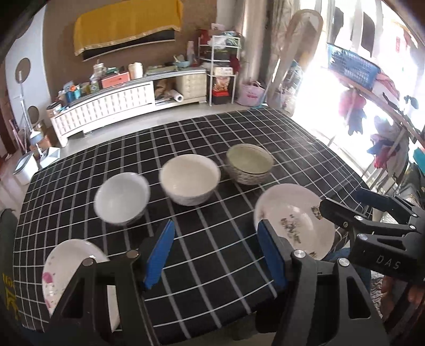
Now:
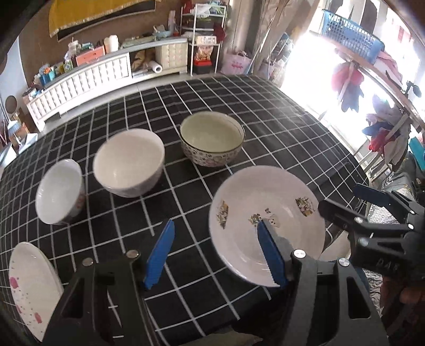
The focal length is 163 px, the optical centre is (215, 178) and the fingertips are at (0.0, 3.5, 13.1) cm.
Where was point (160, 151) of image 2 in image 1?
[216, 172]
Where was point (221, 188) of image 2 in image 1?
[259, 201]
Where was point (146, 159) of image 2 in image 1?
[205, 177]
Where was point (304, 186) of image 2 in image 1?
[317, 198]
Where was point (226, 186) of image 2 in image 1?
[262, 199]
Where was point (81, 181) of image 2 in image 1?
[148, 190]
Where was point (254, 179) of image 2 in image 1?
[281, 193]
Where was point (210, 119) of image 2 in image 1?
[248, 150]
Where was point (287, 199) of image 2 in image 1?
[304, 207]
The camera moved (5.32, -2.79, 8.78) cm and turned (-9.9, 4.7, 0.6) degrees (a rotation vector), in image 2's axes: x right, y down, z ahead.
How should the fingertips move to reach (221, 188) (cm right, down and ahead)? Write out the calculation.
In image 1: (259, 201)
Lens distortion: too large to triangulate
Depth ~ 21.9 cm
Right of the camera = (x - centre x) * depth / focal length = (221 - 215) * 21.9 / 163 = 0.8 cm
Down from the camera = (y - centre y) * depth / focal length = (188 - 178) * 21.9 / 163 = 1.3 cm
Offset = (right, down, depth) - fingertips = (0.8, 1.3, 21.9) - (0.0, 3.5, 13.1) = (0.8, -2.2, 8.8) cm
Between the fingers? no
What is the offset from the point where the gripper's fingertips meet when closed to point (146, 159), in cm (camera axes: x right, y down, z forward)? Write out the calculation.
In image 1: (205, 177)
Lens distortion: too large to triangulate
Depth ~ 24.4 cm
Right of the camera ~ -11.0 cm
Down from the camera ~ -3.0 cm
Offset = (right, down, depth) - fingertips = (-11.0, -3.0, 24.4) - (0.0, 3.5, 13.1) = (-11.0, -6.5, 11.3) cm
Between the fingers? no
